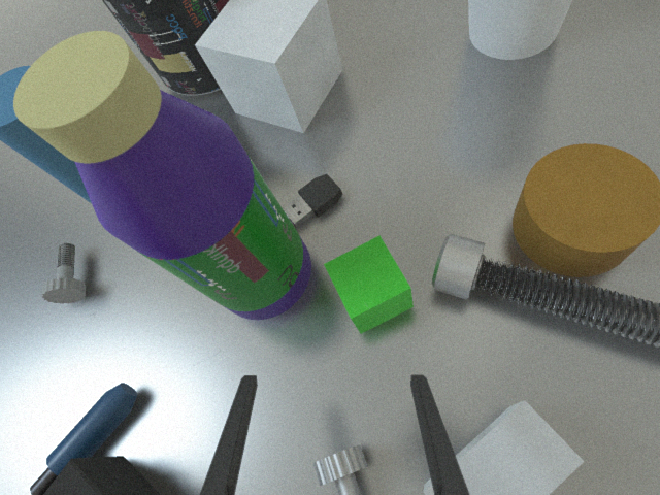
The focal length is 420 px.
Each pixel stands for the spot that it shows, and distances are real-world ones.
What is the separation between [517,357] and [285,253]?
4.04 inches

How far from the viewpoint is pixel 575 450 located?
0.152 meters

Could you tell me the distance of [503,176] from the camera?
0.665ft

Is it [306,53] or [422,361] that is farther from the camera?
[306,53]

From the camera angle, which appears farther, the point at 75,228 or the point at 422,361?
the point at 75,228

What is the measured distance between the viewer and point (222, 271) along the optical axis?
146 mm

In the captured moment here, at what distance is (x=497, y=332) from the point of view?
0.174 metres

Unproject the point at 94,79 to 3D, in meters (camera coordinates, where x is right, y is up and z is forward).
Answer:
(-0.053, 0.038, 0.095)

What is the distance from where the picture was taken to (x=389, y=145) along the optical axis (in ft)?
0.736

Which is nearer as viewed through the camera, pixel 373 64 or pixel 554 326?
pixel 554 326

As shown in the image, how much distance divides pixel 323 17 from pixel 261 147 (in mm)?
76

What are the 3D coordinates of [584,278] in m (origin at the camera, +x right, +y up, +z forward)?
(0.107, -0.013, 0.175)

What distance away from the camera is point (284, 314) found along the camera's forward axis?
19.8 centimetres

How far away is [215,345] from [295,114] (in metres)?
0.128

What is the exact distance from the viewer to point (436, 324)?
181 millimetres

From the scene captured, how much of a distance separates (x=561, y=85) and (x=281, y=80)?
14.5 cm

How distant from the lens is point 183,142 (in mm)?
112
